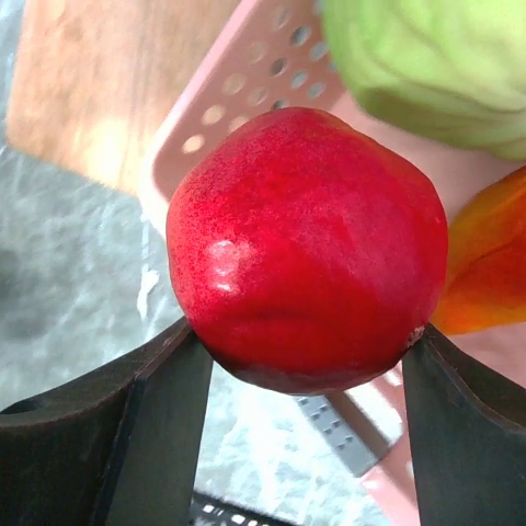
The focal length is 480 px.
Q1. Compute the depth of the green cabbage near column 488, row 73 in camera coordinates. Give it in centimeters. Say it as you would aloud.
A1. twelve centimetres

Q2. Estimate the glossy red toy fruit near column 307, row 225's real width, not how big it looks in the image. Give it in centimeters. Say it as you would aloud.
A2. seven centimetres

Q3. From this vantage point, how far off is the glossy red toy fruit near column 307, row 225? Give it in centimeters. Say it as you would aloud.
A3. ten centimetres

